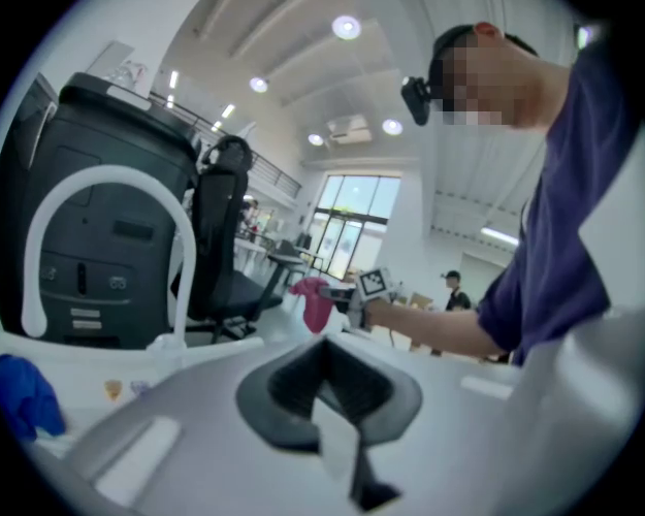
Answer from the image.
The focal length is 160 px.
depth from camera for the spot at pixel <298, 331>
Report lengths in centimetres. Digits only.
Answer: 152.6
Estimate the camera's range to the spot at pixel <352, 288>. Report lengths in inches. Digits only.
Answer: 14.4
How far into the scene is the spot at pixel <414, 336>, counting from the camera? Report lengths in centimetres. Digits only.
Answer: 29.7
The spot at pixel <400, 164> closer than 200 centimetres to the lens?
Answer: no
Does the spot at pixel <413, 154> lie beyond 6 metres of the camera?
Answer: no
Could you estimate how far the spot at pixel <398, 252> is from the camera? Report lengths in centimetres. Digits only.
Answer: 416.5
